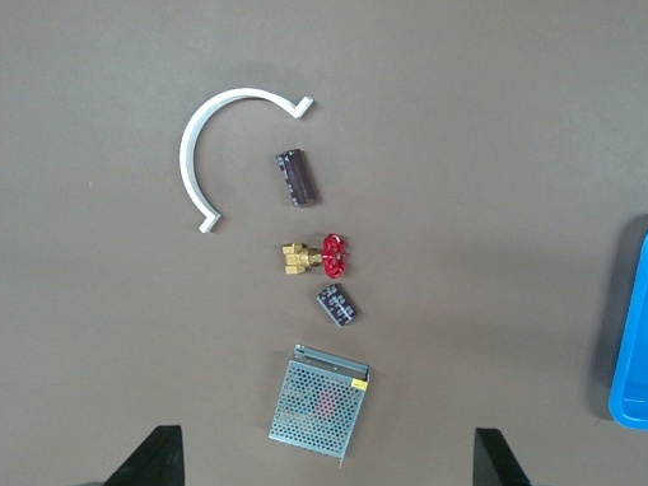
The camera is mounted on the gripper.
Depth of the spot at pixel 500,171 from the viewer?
22.4in, roughly.

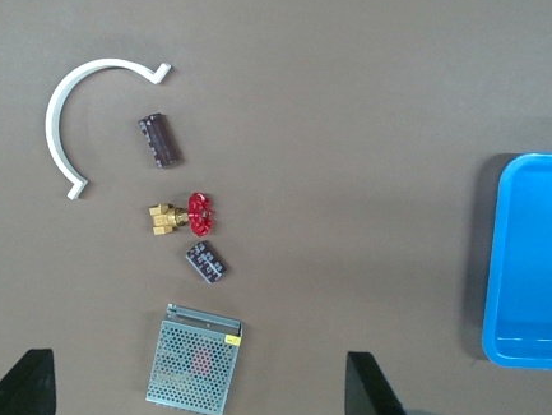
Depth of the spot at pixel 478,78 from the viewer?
23.9in, roughly.

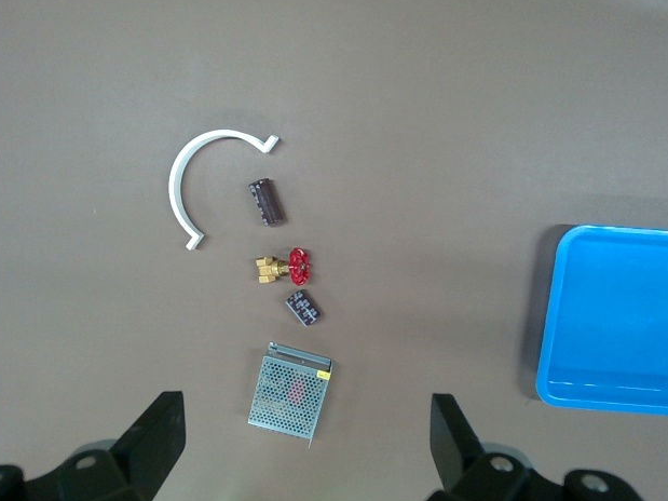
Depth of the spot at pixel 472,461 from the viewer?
4.4in, roughly.

